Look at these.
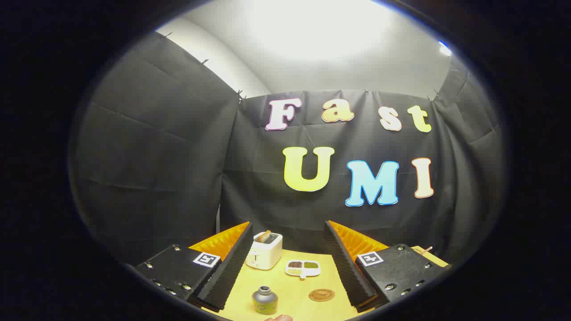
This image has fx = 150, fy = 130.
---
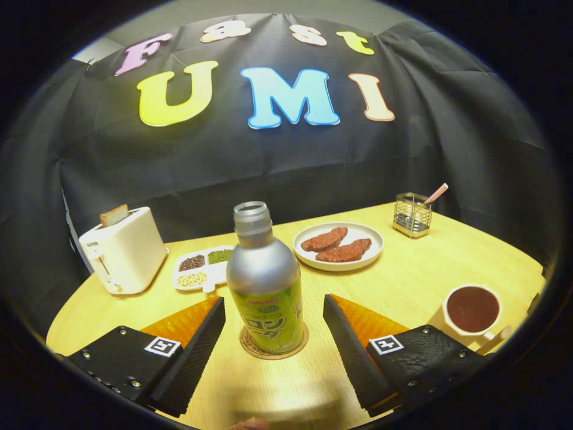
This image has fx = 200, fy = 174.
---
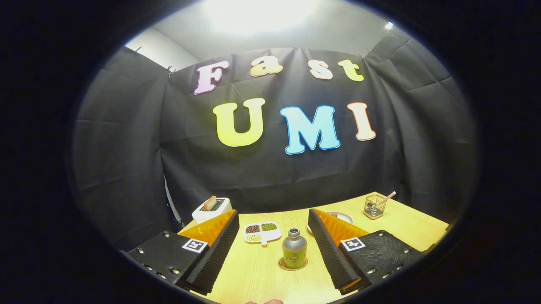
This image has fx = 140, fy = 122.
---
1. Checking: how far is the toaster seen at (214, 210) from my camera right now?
46.4 centimeters
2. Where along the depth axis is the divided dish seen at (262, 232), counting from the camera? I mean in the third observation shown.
49.9 centimeters
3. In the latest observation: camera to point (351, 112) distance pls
79.7 centimeters
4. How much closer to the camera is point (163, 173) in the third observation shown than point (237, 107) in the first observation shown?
48.7 centimeters
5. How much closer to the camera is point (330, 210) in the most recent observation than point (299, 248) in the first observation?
12.0 centimeters
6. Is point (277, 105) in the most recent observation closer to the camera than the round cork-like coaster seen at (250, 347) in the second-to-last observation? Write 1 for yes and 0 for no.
0
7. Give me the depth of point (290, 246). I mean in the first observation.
76.0 centimeters
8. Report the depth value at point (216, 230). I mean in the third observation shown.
9.3 centimeters
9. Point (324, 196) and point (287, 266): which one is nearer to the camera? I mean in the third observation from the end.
point (287, 266)
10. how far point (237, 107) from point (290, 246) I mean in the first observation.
135.4 centimeters
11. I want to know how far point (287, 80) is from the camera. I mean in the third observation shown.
77.5 centimeters
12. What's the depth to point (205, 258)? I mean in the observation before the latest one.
40.4 centimeters
